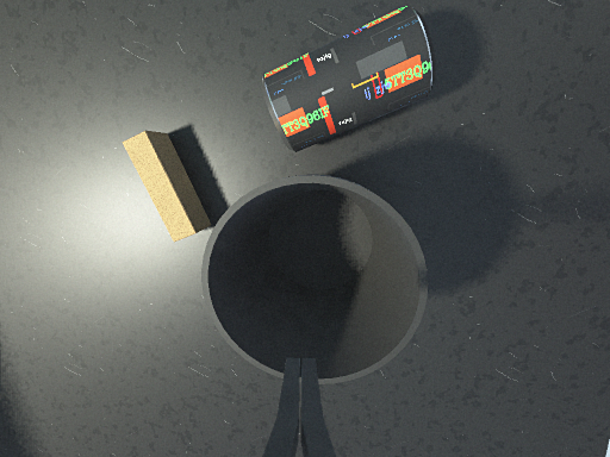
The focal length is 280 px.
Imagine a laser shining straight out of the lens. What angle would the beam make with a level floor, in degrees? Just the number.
74
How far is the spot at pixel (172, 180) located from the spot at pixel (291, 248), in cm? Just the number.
13.3
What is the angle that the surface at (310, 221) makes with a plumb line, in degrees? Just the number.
90
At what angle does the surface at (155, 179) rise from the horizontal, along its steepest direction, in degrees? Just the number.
0
